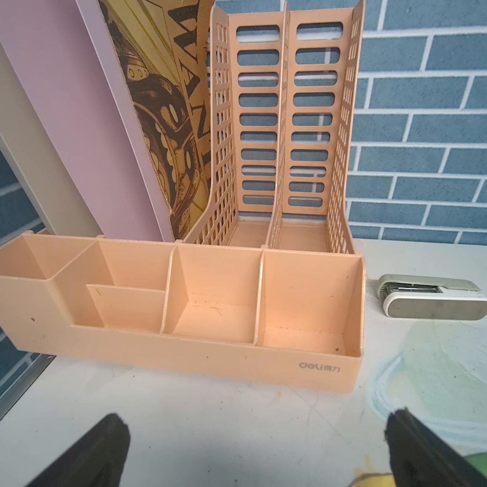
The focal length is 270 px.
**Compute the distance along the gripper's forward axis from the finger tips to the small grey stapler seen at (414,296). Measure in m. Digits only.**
0.182

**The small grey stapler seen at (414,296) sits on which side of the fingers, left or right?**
right

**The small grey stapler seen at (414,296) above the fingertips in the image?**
yes

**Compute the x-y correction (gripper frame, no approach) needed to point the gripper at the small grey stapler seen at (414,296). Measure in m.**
right 0.171, down 0.077

